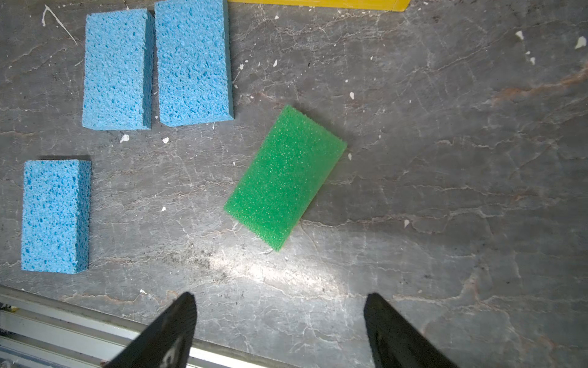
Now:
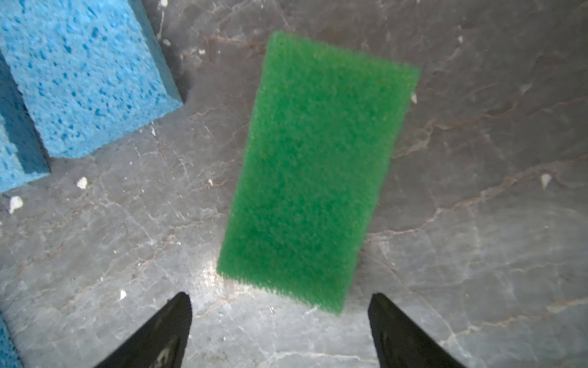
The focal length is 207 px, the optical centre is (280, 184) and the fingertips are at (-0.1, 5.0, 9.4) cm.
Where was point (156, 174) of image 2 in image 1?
[207, 149]
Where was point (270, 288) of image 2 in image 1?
[247, 225]
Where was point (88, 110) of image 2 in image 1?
[187, 106]
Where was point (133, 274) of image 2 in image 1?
[174, 199]
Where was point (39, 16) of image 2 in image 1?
[181, 57]
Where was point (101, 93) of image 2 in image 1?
[197, 101]
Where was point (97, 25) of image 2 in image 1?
[207, 71]
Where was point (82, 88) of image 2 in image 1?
[189, 96]
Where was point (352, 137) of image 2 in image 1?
[308, 164]
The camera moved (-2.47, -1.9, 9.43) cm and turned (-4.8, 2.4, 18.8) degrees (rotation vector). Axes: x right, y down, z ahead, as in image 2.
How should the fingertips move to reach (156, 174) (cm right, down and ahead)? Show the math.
Match in image 1: (207, 149)
Lens distortion: small
With the camera's turn undone = (207, 149) rotated by (4.8, -2.4, -18.8) degrees = (186, 158)
Shift in x = 186 − 156 = 30 px
Pixels from centre = 186 − 280 = -94 px
Depth = (focal length × move right − pixels from centre × move ahead) ÷ shift = (207 × (-2.47) − (-94) × 9.43) ÷ 30 = (-511.29 − (-886.42)) ÷ 30 = 375.13 ÷ 30 = 12.5 cm
Right of the camera = (x − centre x) × depth ÷ focal length = (156 − 280) × 12.5 ÷ 207 = -7.5 cm
Down from the camera = (y − centre y) × depth ÷ focal length = (174 − 184) × 12.5 ÷ 207 = -0.6 cm
Offset = (right, down, depth) − fingertips = (-7.5, -0.6, 12.5) − (-0.1, 5.0, 9.4) = (-7.4, -5.6, 3.1) cm
Between the fingers? no
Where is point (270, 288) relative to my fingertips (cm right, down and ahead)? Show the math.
Match in image 1: (247, 225)
Lens distortion: small
With the camera's turn undone = (247, 225) rotated by (4.8, -2.4, -18.8) degrees = (251, 217)
Shift in y = 217 − 288 = -71 px
Pixels from centre = 217 − 184 = 33 px
Depth = (focal length × move down − pixels from centre × move ahead) ÷ shift = (207 × (-1.9) − 33 × 9.43) ÷ (-71) = (-393.3 − 311.19) ÷ (-71) = -704.49 ÷ (-71) = 9.9 cm
Right of the camera ≈ -0.5 cm
Down from the camera ≈ 4.6 cm
Offset = (right, down, depth) − fingertips = (-0.5, 4.6, 9.9) − (-0.1, 5.0, 9.4) = (-0.4, -0.4, 0.5) cm
Between the fingers? maybe
